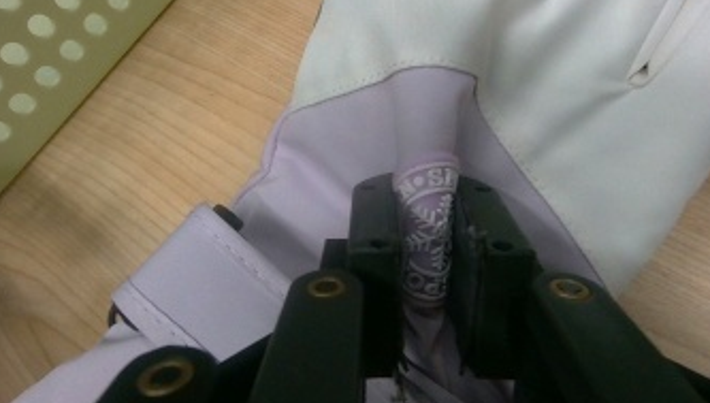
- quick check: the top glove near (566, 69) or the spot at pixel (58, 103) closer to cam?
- It's the top glove near (566, 69).
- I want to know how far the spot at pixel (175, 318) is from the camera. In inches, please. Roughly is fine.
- 3in or so.
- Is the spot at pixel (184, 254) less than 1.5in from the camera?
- No.
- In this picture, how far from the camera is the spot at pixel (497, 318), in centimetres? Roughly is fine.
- About 8cm.
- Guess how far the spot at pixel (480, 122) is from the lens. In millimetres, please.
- That's 106mm.
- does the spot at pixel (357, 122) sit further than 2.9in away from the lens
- Yes.
